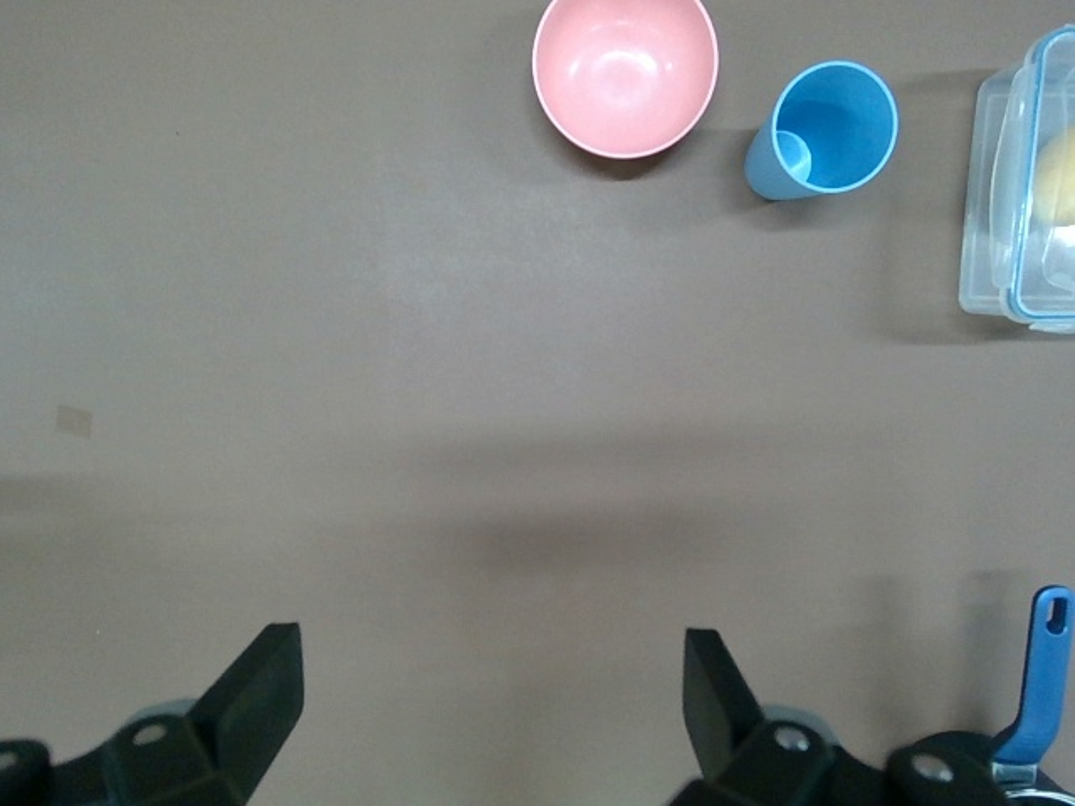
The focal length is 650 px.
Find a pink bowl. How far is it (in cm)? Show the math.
Position in the image: (625, 68)
Opposite edges: (534, 78), (716, 78)
Size in the image = 716 − 534 = 182 px
Actual size ≈ 13.4 cm
Distance = focal length × actual size ÷ size in the image = 650 × 13.4 ÷ 182 = 47.9 cm
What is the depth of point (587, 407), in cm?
55.4
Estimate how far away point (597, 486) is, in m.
0.56
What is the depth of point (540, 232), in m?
0.54
